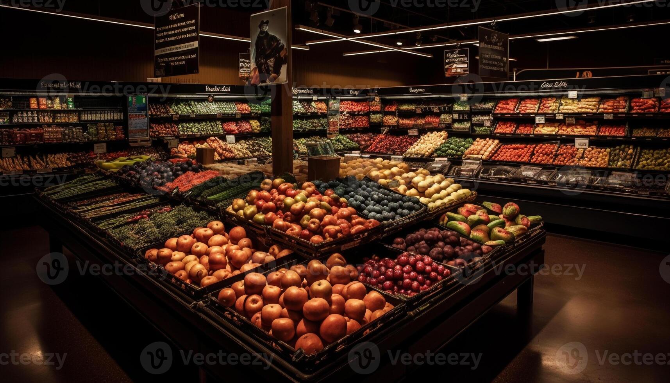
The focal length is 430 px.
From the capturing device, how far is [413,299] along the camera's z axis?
7.78ft

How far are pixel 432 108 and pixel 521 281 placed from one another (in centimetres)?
561

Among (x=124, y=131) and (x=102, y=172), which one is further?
(x=124, y=131)

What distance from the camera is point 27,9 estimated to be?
19.6ft

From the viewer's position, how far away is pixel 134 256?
124 inches

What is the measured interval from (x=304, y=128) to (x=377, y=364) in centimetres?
842

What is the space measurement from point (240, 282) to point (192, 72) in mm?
3050

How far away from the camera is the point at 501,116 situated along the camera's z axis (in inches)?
300

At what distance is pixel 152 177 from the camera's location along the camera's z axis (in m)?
4.85

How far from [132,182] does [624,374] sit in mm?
4918

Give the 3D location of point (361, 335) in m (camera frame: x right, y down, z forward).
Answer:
(0.13, 0.69, 2.06)

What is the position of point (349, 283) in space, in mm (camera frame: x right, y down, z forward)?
(80, 511, 2398)

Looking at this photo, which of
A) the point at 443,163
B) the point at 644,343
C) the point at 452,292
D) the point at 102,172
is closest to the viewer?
the point at 452,292

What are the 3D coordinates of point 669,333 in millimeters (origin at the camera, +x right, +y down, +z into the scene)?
(2760, 1170, 3576)

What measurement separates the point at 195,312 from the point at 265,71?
7.31 feet

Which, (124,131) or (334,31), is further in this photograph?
(334,31)

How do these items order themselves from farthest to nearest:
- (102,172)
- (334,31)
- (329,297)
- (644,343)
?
(334,31) → (102,172) → (644,343) → (329,297)

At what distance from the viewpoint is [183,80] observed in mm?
9805

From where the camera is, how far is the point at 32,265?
5.26 m

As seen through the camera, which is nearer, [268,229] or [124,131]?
[268,229]

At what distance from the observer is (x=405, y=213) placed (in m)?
3.48

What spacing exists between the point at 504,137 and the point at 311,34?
7108mm

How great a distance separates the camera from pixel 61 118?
755 cm
